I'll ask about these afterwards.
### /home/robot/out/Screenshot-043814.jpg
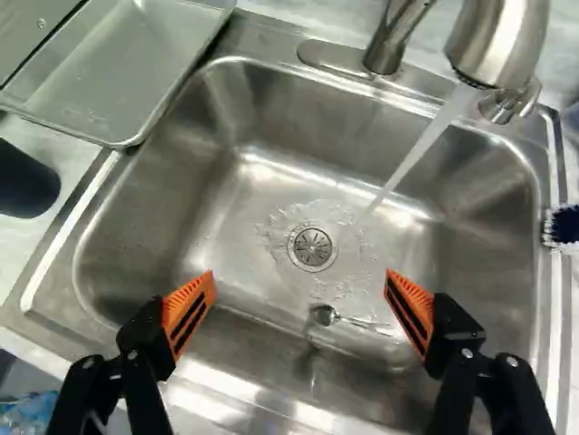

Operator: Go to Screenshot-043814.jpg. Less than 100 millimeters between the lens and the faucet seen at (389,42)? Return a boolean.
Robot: false
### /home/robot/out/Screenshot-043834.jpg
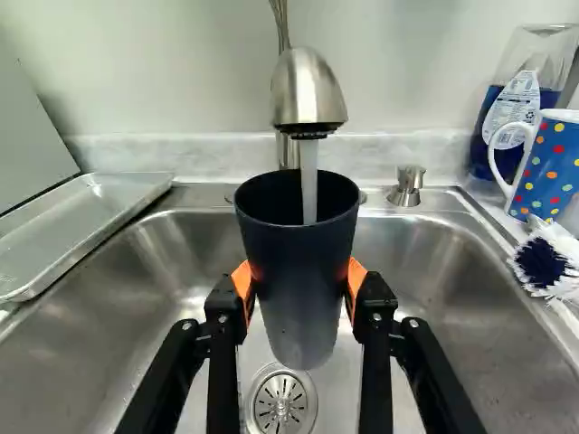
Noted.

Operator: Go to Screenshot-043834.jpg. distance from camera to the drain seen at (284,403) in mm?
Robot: 347 millimeters
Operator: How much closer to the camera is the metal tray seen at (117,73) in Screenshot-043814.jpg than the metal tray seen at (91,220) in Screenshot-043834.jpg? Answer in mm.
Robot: 51 millimeters
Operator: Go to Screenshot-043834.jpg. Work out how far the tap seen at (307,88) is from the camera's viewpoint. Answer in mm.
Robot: 130 millimeters
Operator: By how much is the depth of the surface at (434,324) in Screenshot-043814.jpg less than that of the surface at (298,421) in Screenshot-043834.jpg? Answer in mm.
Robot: 210 millimeters
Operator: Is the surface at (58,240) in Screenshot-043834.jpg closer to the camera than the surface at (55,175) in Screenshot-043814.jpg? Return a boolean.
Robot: false
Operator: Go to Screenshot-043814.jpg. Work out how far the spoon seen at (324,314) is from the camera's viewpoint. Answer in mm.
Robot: 453 millimeters
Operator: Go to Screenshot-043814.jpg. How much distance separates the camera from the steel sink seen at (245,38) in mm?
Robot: 355 millimeters
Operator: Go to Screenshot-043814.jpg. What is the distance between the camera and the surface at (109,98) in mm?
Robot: 305 millimeters
